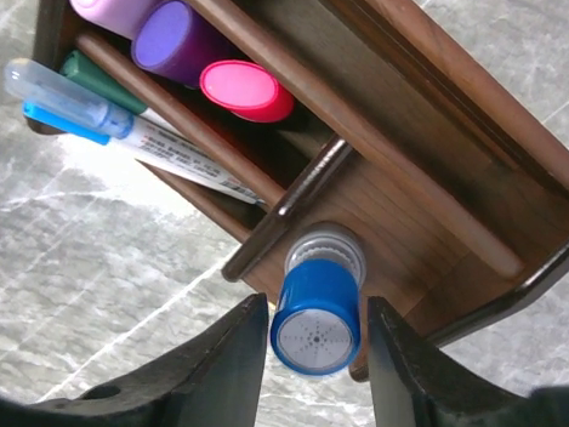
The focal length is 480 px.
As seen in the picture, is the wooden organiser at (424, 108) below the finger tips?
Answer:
No.
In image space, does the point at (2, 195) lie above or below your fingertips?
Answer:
Above.
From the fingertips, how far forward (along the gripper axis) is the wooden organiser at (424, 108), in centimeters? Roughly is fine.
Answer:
14 centimeters.
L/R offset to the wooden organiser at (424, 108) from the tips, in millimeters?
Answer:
Right by 54 millimeters.
